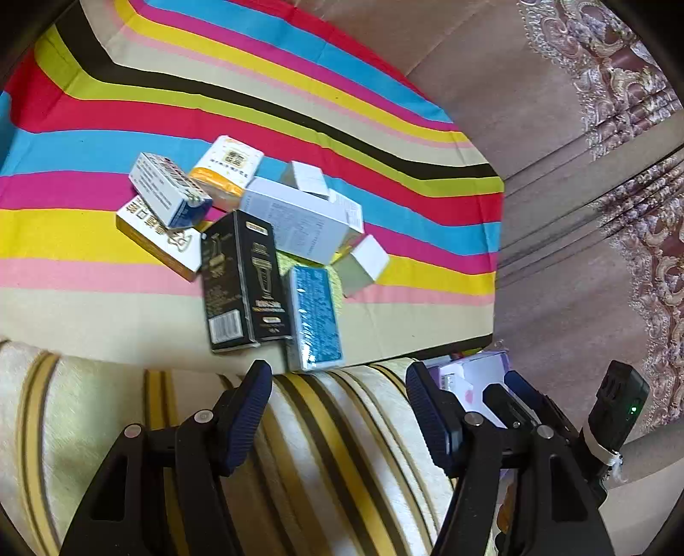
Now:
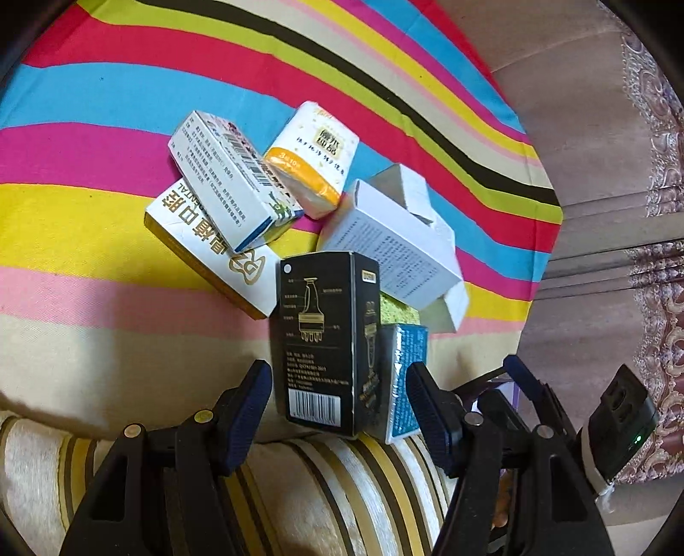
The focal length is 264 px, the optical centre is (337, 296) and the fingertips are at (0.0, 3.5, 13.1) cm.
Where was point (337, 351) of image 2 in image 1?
[232, 275]
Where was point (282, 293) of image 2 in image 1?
[202, 253]
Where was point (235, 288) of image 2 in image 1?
[172, 254]
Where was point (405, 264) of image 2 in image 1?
[295, 223]
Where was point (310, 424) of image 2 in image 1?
[225, 344]
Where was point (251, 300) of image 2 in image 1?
[182, 261]
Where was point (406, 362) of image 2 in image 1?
[307, 295]
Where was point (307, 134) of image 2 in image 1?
[218, 155]
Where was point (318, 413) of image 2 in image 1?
[228, 331]
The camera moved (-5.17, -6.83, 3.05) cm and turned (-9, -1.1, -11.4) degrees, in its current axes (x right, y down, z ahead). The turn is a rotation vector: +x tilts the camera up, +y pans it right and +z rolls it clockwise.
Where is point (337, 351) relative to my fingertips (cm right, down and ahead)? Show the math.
In image 1: (232, 275)
Lens distortion: small
Without the rotation = (232, 275) rotated by (9, 1.1, 11.4) degrees = (245, 212)
Shift in y = 212 - 351 = -139 px
Pixels from centre = 212 - 296 = -84 px
Depth = (focal length × move down - pixels from centre × move ahead) / shift = (264 × (-6.83) - (-84) × 3.05) / (-139) = (-1803.12 - (-256.2)) / (-139) = -1546.92 / (-139) = 11.1 cm
Right of the camera = (x - centre x) × depth / focal length = (337 - 337) × 11.1 / 264 = 0.0 cm
Down from the camera = (y - centre y) × depth / focal length = (351 - 296) × 11.1 / 264 = 2.3 cm
Offset = (right, down, depth) - fingertips = (0.0, 2.3, 11.1) - (0.0, 3.5, 13.1) = (0.0, -1.2, -2.0) cm
If I closed now, would that point be between the fingertips? maybe
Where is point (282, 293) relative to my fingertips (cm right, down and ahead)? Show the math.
In image 1: (202, 253)
Lens distortion: too large to triangulate
Depth ≈ 12.1 cm
Right of the camera = (x - centre x) × depth / focal length = (282 - 337) × 12.1 / 264 = -2.5 cm
Down from the camera = (y - centre y) × depth / focal length = (293 - 296) × 12.1 / 264 = -0.1 cm
Offset = (right, down, depth) - fingertips = (-2.5, -0.1, 12.1) - (0.0, 3.5, 13.1) = (-2.5, -3.6, -1.0) cm
If I closed now, would that point be between the fingertips? no
